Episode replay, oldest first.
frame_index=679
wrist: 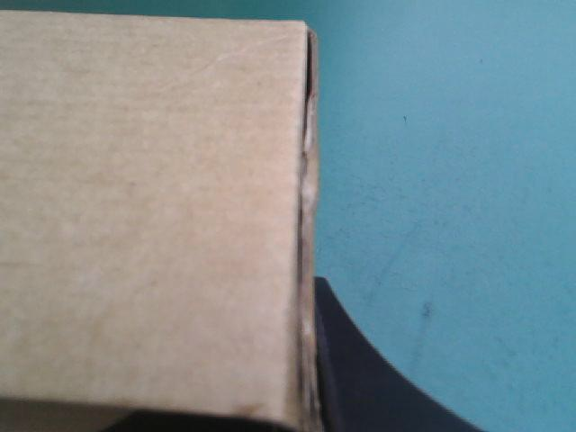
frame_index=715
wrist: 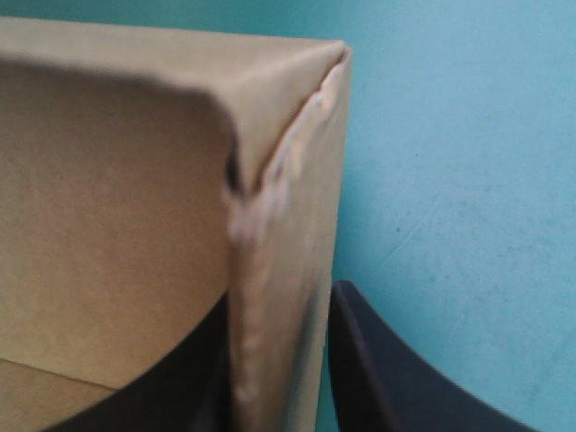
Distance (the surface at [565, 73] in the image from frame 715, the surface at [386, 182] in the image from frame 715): 10cm.
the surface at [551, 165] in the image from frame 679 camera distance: 28cm.
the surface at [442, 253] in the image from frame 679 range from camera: 26cm.
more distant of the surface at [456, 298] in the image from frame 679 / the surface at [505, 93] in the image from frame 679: The surface at [505, 93] in the image from frame 679.
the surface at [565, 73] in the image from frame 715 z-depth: 22cm.
